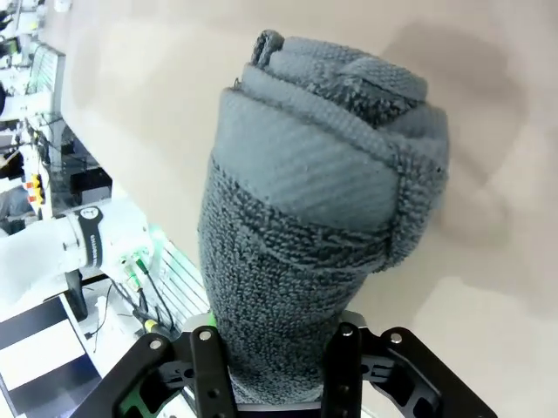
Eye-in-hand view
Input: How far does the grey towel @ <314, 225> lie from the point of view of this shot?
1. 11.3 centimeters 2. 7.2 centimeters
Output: 2
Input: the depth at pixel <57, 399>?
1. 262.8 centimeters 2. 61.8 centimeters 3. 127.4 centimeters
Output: 2
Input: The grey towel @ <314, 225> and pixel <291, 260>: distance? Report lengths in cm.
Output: 1.1 centimeters
